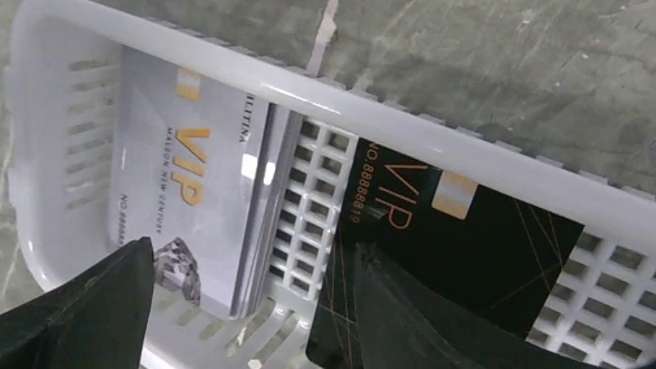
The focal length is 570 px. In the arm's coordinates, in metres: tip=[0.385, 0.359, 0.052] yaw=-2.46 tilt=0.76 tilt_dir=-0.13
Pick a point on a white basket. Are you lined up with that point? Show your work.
White basket: pixel (634, 294)
Spot straight below the gripper: (307, 213)
Error right in the picture ≈ 0.087 m
Error up in the picture ≈ -0.004 m
Picture right, in the arm's axes = (cos(yaw), sin(yaw)) = (cos(-2.46), sin(-2.46)) = (-0.777, -0.630)
Picture up, in the arm's axes = (-sin(yaw), cos(yaw)) = (0.630, -0.777)
Move = error right · picture right + error up · picture up = 0.087 · (-0.777, -0.630) + (-0.004) · (0.630, -0.777) = (-0.070, -0.052) m
Goal = tip + move = (0.385, 0.359) + (-0.070, -0.052) = (0.315, 0.307) m
Length of the move = √((-0.070)² + (-0.052)²) = 0.087 m
Lined up (within 0.02 m)? 0.087 ≥ 0.02, so no
